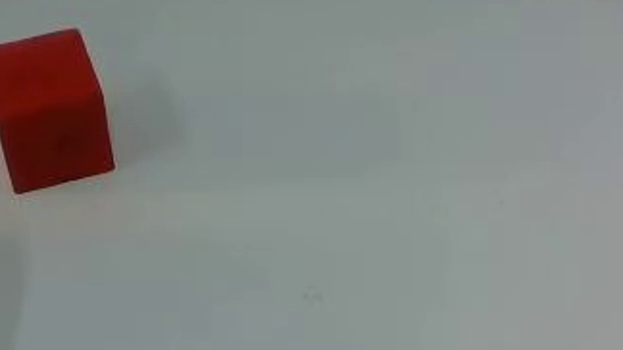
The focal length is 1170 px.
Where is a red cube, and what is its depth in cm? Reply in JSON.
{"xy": [47, 100], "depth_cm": 51.4}
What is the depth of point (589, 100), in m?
0.56
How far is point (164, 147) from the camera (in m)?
0.56
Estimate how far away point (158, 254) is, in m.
0.52
